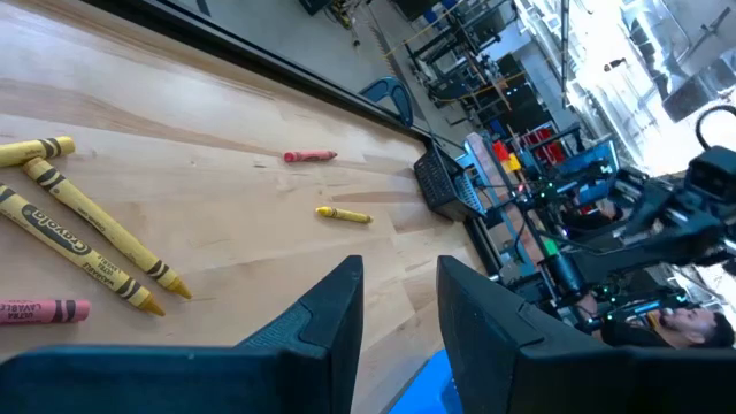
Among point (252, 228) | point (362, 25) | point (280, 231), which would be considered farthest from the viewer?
point (362, 25)

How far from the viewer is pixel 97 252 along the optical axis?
0.567 ft

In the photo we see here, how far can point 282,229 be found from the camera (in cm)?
29.1

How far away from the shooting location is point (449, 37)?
4.87 m

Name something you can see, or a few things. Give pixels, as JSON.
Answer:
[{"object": "dark mesh basket", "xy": [443, 183]}]

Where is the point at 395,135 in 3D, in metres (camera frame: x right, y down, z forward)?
(0.043, -0.132, 0.655)

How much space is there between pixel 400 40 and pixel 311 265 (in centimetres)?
548.7

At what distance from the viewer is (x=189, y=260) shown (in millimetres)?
211

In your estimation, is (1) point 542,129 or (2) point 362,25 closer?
(1) point 542,129

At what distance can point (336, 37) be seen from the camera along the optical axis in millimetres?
3818

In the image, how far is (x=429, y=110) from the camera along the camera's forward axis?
198.25 inches

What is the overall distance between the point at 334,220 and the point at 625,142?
4684 mm

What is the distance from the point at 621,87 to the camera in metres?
4.00

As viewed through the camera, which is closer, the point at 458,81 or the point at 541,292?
the point at 541,292

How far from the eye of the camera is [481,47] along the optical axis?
4652mm

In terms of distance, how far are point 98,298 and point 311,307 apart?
0.15 metres

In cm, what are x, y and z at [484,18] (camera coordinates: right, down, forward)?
(141.8, -237.5, 458.7)

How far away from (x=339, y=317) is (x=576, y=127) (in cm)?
490.5
